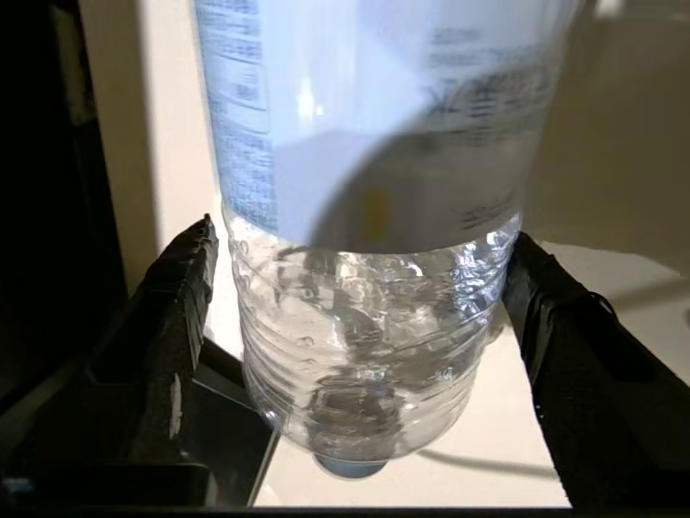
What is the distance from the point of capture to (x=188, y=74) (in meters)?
0.15

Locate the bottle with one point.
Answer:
(369,216)

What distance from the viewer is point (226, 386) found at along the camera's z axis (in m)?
0.22

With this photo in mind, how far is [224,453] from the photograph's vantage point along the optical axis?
9.77 inches

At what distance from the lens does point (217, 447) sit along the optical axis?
24.6cm

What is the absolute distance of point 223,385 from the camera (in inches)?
8.56

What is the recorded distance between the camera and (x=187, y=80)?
153 mm

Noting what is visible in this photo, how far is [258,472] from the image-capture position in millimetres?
260
